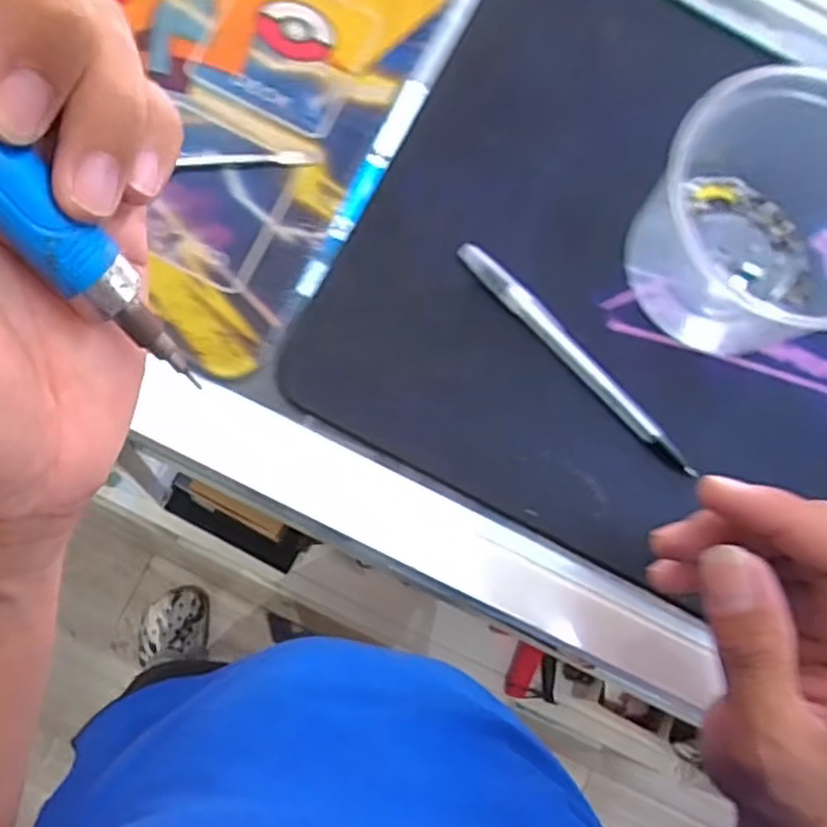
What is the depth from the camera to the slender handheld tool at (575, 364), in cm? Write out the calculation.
Edge pixels: (463, 245), (696, 478)
Real size parallel to the image plane ≈ 15.9 cm
Size in the image = √((696 − 463)² + (478 − 245)²) = 330 px
Focal length ≈ 750 px
Depth = focal length × real size / size in the image = 750 × 15.9 / 330 = 36.1 cm
